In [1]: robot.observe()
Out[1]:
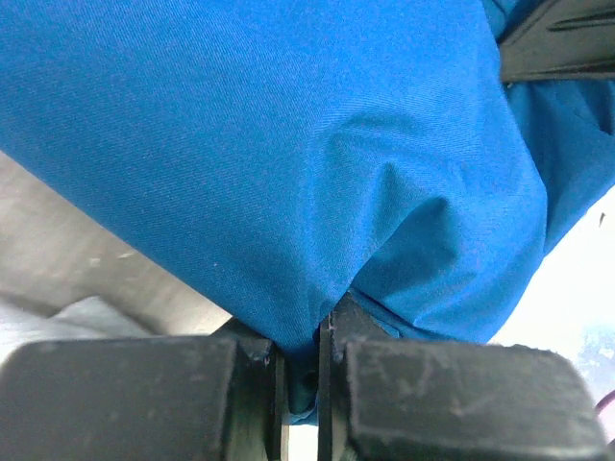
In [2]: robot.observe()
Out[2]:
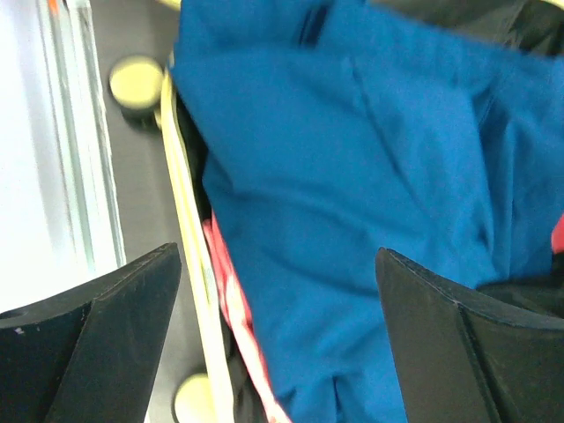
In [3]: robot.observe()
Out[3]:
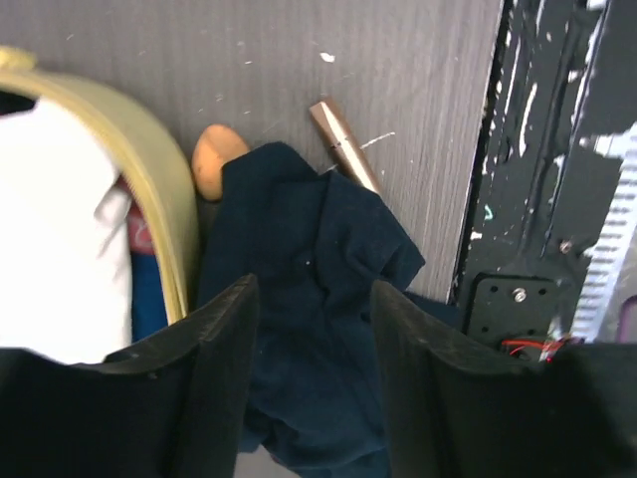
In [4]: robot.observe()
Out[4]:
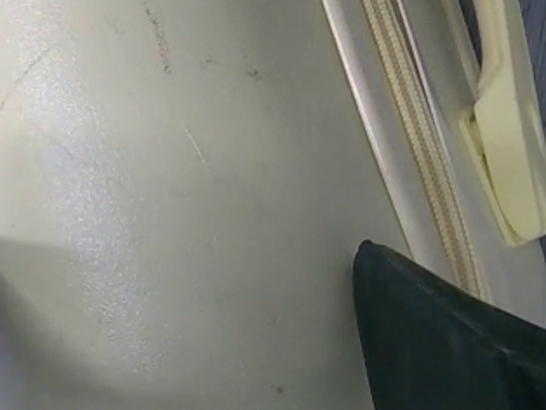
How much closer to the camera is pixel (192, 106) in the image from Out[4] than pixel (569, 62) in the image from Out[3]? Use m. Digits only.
0.111
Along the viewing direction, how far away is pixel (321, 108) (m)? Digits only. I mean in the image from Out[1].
0.095
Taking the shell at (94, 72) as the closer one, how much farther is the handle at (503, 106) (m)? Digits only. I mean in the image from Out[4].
0.073
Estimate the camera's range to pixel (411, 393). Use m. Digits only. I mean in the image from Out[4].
0.118
